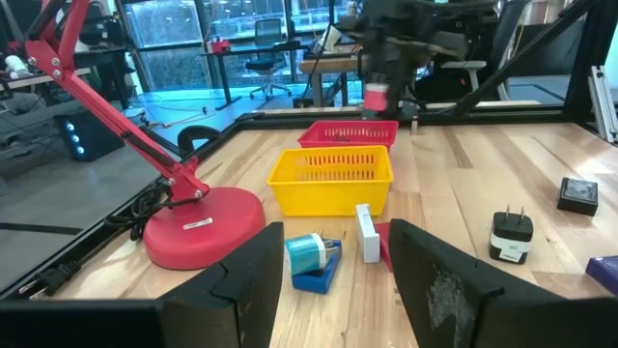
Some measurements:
**Question:** Would shifting the blue block at (314, 280) a little to the right in the picture bring it closer to the black plug-like cube at (577, 201) there?
**Answer:** Yes

**Question:** Suppose someone at the camera is told the blue block at (314, 280) is rightward of the black plug-like cube at (577, 201). Were they told the truth?
**Answer:** No

